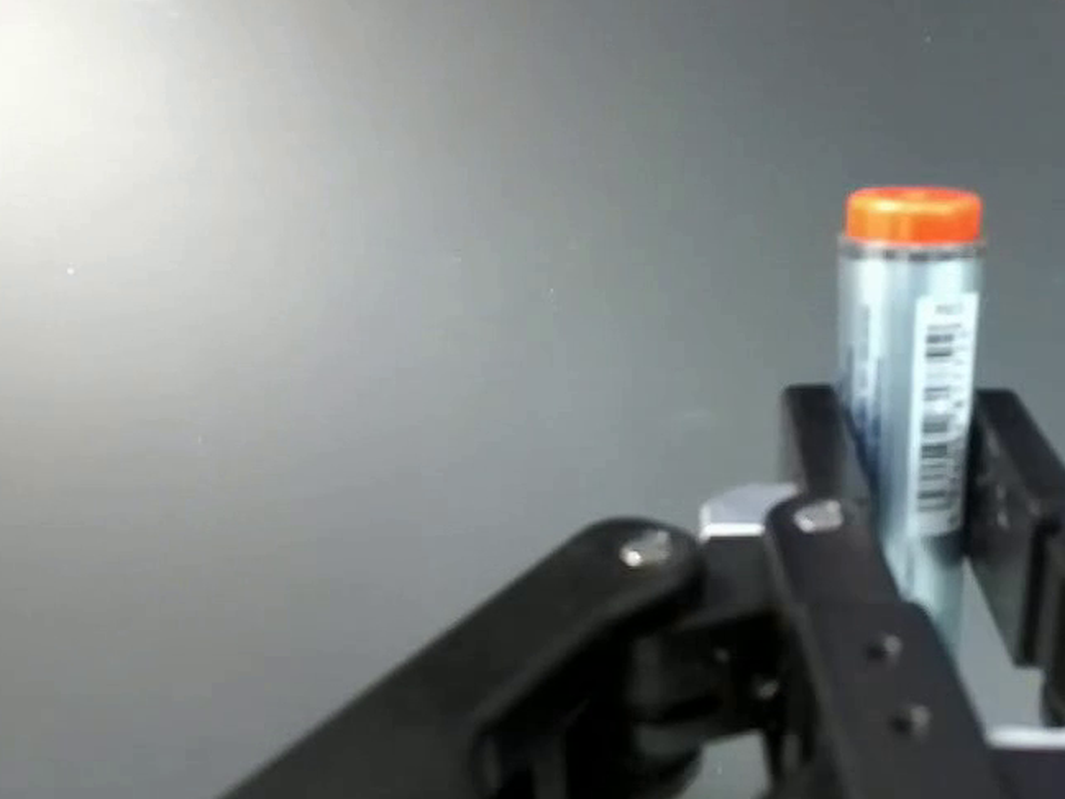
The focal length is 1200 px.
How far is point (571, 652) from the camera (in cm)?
10.5
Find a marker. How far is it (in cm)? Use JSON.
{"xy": [914, 368], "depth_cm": 15.7}
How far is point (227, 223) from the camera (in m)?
0.345
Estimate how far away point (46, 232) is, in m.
0.342
